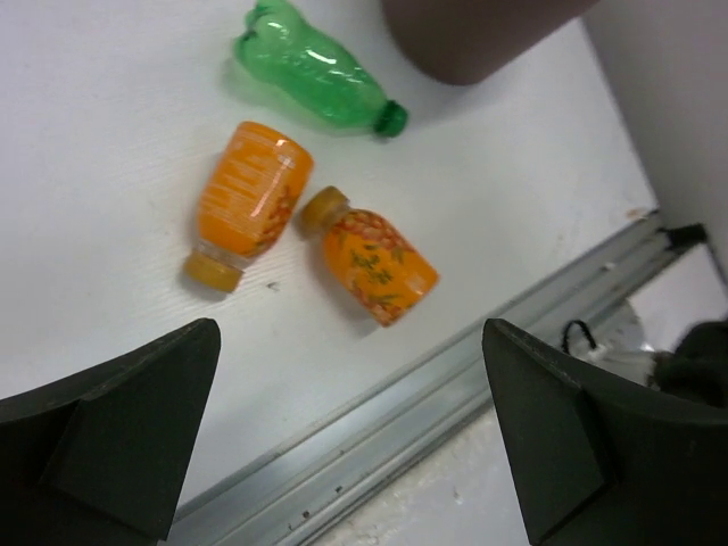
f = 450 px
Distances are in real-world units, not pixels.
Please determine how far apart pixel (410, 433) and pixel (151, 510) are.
around 31.3 centimeters
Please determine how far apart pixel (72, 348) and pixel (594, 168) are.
around 57.9 centimeters
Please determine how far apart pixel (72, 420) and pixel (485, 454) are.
around 40.5 centimeters
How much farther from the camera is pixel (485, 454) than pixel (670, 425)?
around 36.1 centimeters
